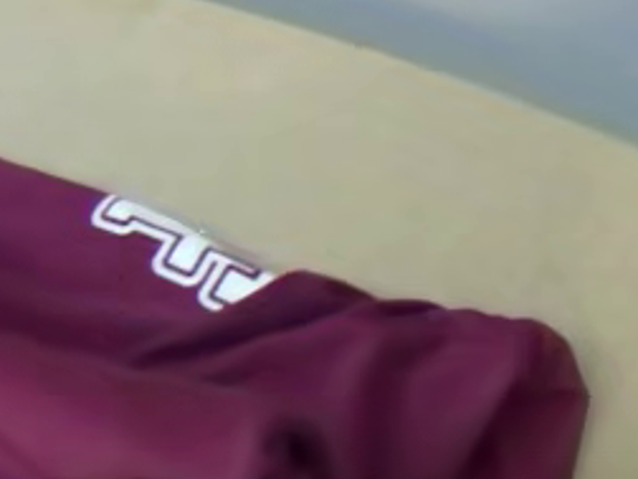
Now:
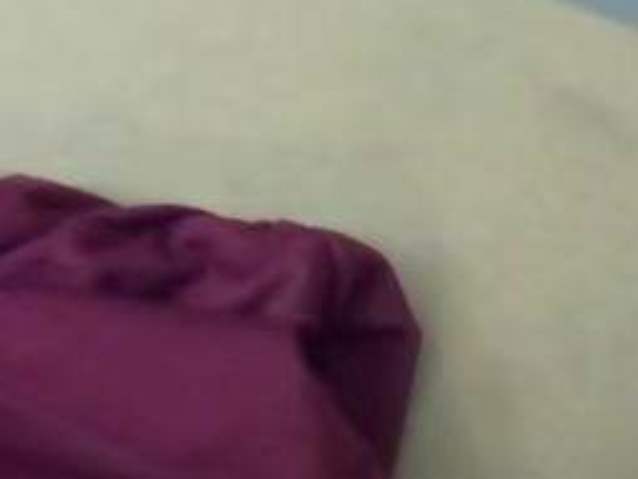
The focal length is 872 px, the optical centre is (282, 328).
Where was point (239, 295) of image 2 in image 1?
[471, 365]
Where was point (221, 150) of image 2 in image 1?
[440, 262]
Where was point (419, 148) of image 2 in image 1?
[579, 268]
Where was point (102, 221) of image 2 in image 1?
[377, 308]
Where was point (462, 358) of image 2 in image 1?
[609, 414]
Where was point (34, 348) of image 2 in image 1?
[340, 391]
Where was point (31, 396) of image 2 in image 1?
[341, 423]
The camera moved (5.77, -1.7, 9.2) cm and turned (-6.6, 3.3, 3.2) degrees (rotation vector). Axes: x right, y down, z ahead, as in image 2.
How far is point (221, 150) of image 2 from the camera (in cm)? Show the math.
Same point in image 1: (440, 262)
Lens distortion: small
Corrected for the turn = (440, 262) rotated by (6.6, -3.3, -3.2) degrees = (384, 153)
Shift in x = 384 − 221 = 163 px
Pixels from centre = 384 − 282 = 102 px
Depth = (focal length × move right − pixels from centre × move ahead) ÷ shift = (872 × 5.77 − 102 × 9.2) ÷ 163 = (5031.44 − 938.4) ÷ 163 = 4093.04 ÷ 163 = 25.1 cm
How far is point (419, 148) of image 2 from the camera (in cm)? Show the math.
Same point in image 1: (579, 268)
Lens distortion: too large to triangulate
Depth ≈ 24.2 cm
